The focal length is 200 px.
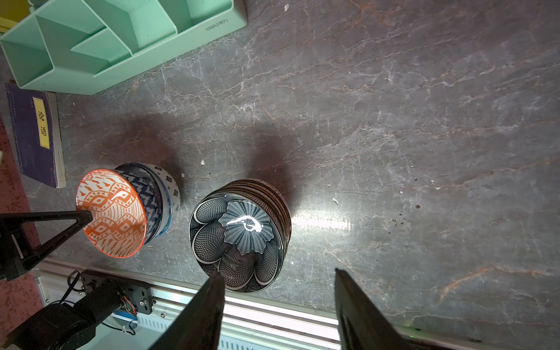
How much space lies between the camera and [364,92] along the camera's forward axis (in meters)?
0.248

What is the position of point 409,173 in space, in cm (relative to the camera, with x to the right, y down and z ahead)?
(17.2, 0.3, 25.5)

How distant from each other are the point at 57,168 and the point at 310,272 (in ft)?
1.790

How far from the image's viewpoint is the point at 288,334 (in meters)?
0.359

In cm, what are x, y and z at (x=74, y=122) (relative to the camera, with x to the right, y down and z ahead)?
(-39.7, -8.9, 38.5)

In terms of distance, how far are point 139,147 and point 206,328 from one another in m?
0.371

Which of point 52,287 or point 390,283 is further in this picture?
point 52,287

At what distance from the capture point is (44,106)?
14.90 inches

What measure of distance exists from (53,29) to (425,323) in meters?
0.639

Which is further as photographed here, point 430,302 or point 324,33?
point 430,302

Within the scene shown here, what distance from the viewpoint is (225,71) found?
288 mm

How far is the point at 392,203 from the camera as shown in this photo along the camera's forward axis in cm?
26.8

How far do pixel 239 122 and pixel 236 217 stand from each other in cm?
13.2

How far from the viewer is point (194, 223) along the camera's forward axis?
0.755 feet

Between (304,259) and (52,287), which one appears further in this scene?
(52,287)

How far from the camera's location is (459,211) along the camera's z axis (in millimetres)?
250

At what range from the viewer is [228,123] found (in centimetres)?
30.4

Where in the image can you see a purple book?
(36,134)

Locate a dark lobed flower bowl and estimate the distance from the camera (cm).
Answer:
[239, 239], 26.6 cm
